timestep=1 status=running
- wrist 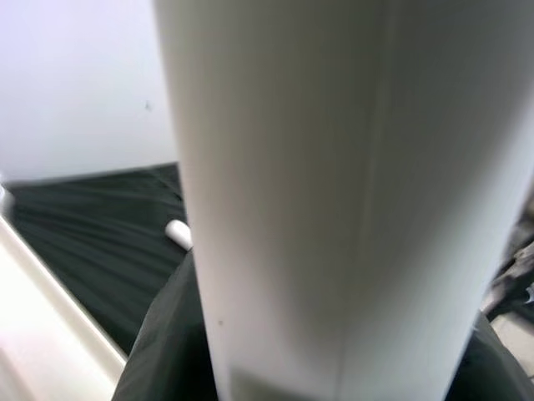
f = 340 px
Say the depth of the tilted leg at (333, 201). roughly 45 millimeters
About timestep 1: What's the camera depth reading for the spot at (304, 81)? roughly 41 millimeters
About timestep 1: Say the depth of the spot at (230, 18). roughly 42 millimeters
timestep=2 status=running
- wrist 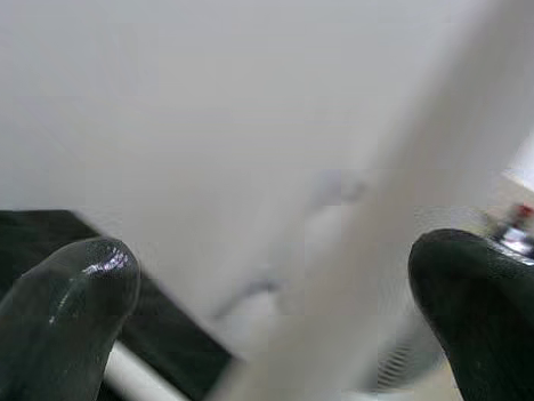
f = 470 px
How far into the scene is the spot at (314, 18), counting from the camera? roughly 831 millimeters
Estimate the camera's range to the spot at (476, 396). roughly 78 millimeters
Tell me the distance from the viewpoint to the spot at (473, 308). roughly 80 millimeters
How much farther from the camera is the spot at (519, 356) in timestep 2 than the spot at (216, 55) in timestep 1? 24 millimeters
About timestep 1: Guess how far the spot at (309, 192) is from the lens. roughly 45 millimeters
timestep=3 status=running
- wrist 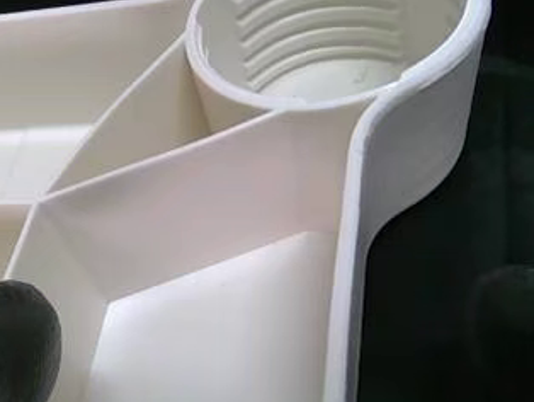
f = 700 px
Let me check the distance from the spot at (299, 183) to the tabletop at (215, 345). roughly 35 millimeters
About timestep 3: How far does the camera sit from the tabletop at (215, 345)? roughly 129 millimeters
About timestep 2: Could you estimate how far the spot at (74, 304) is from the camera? roughly 68 millimeters
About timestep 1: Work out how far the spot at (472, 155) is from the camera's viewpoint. roughly 44 millimeters
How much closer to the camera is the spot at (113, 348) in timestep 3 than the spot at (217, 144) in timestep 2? 684 millimeters
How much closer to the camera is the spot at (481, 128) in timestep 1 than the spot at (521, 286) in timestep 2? 29 millimeters
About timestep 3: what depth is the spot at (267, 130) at roughly 126 millimeters
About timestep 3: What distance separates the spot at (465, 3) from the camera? roughly 131 millimeters
